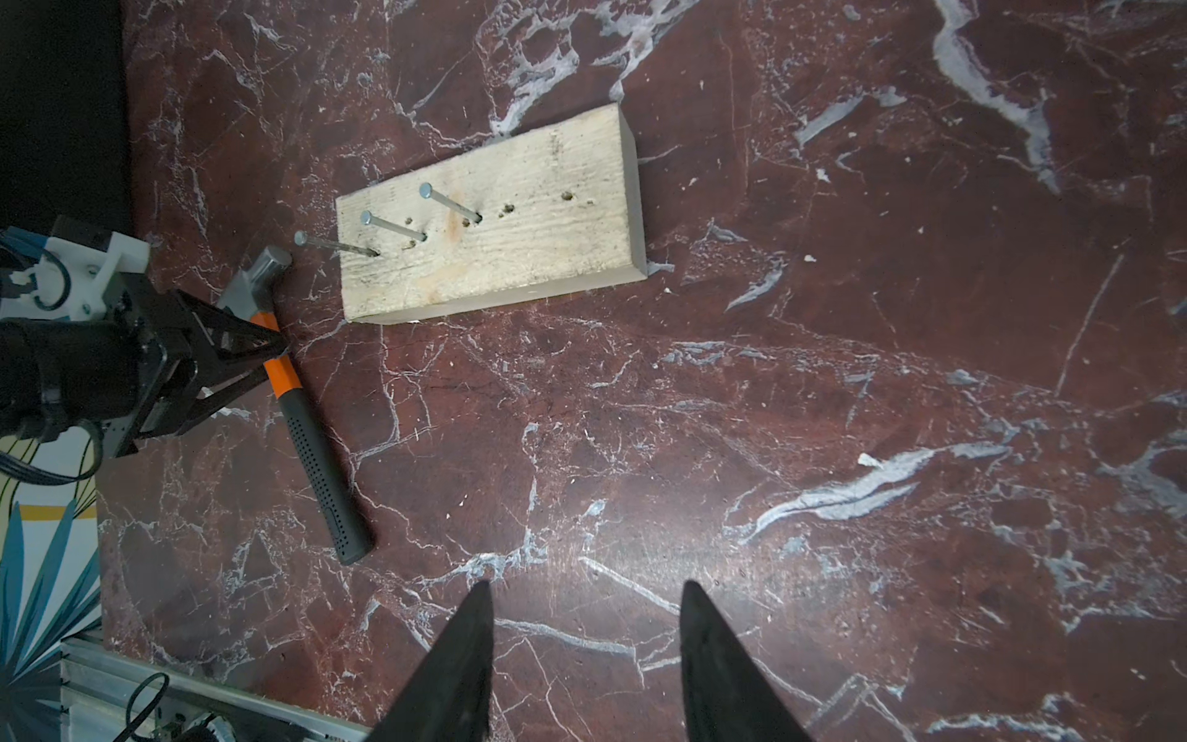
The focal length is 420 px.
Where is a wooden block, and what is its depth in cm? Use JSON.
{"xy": [550, 187], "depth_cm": 22.9}
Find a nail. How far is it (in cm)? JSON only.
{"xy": [426, 189], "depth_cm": 20.3}
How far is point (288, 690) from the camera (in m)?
0.365
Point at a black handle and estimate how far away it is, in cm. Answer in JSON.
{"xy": [344, 519], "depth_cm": 32.1}
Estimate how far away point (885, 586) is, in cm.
21.0
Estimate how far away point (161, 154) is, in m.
0.422
